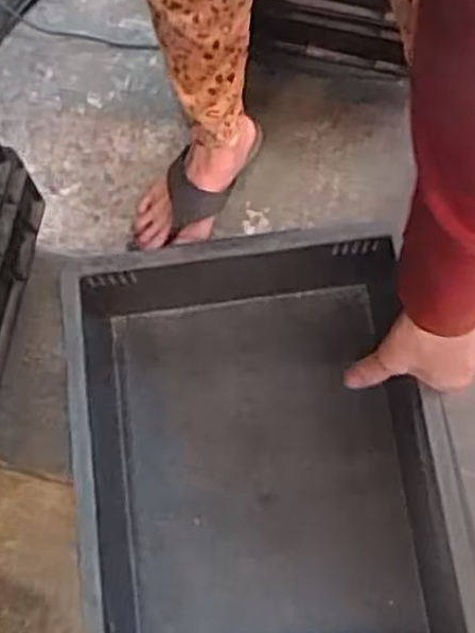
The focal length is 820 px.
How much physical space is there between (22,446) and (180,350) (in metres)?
0.21

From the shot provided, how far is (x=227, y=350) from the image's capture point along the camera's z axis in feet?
2.27

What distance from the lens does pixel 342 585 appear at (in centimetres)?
63.6

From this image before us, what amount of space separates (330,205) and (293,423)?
0.44 metres

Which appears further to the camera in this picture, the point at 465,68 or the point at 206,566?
the point at 206,566

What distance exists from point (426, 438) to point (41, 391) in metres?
0.40

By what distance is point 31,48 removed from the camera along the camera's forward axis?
112.6 cm

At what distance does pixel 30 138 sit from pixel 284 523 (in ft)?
2.20

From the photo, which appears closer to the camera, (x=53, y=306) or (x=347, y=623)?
(x=347, y=623)

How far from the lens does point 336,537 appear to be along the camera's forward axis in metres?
0.65

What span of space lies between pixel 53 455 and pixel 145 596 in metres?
0.20

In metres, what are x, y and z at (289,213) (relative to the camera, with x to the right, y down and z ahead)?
(0.067, -0.132, 1.042)

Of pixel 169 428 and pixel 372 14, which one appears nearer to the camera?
pixel 169 428

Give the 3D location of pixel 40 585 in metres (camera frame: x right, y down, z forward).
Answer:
(-0.184, 0.251, 0.803)

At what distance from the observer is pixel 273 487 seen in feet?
2.17

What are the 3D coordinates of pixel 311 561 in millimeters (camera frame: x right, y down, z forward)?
(56, 185, 644)

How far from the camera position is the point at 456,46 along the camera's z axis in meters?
0.33

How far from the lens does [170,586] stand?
0.64 m

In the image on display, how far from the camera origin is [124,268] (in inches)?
23.20

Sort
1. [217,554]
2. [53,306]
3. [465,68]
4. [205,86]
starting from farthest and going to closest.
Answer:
[205,86] > [53,306] > [217,554] > [465,68]

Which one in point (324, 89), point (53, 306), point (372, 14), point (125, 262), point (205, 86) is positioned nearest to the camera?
point (125, 262)

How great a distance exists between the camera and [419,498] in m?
0.65

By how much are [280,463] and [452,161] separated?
34.6cm
